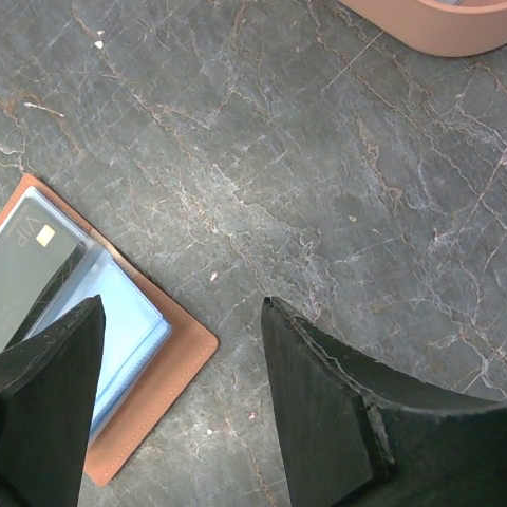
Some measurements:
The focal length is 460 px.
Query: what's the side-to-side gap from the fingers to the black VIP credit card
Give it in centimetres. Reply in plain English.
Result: The sideways correction needed to align the end effector with the black VIP credit card is 8.8 cm to the left.
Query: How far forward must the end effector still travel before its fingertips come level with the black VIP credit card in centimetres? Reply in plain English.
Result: For the fingertips to be even with the black VIP credit card, the arm must advance 8.6 cm.
